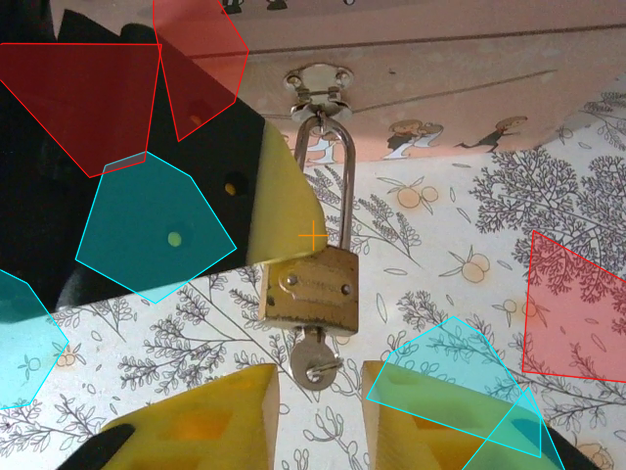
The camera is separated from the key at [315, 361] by 107 millimetres.
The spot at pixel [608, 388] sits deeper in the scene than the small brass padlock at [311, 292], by 59 millimetres.
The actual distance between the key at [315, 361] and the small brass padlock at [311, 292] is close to 19 millimetres.
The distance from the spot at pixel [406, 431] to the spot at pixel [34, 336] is 193 millimetres.
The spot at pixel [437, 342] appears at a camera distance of 176 millimetres.
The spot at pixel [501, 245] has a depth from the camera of 187 millimetres.
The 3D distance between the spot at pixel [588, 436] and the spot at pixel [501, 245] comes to 90 millimetres.
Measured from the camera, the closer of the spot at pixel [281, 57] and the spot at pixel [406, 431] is the spot at pixel [406, 431].
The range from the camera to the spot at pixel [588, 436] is 165 millimetres.
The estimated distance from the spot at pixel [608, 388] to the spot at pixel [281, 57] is 196 millimetres.
